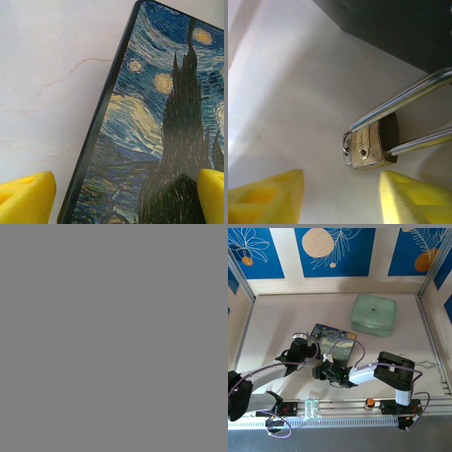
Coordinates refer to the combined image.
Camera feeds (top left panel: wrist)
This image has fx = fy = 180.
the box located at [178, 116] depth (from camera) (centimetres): 11.0
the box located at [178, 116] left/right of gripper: right
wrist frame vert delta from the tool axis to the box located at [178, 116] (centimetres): up: 2.2
